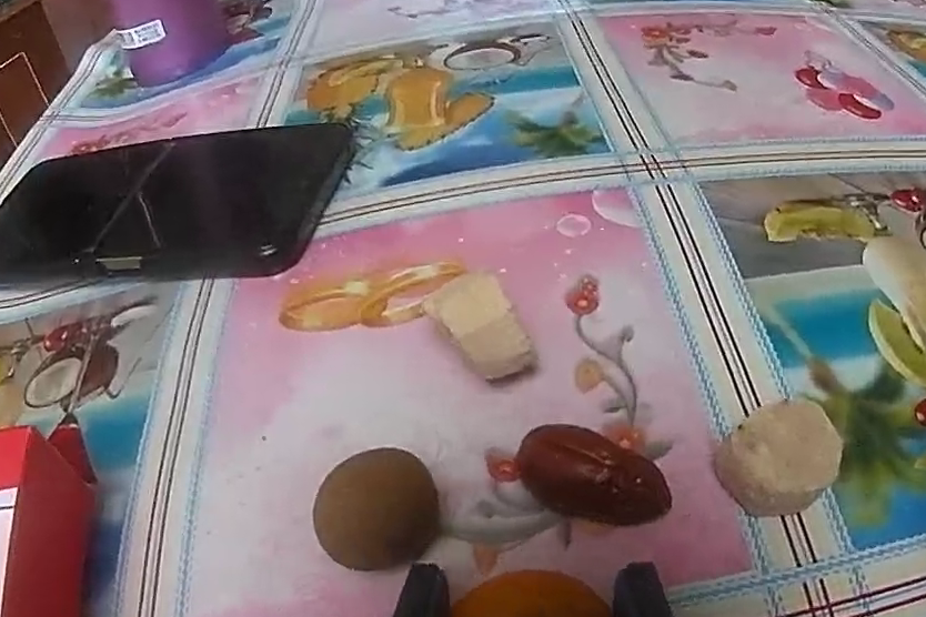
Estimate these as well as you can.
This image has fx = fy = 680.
**Question:** Estimate the distance from the camera to the brown round fruit at [374, 513].
**Answer:** 12.7 cm.

**Question:** From this photo, how wide is the brown round fruit at [374, 513]?
**Answer:** 2.5 cm.

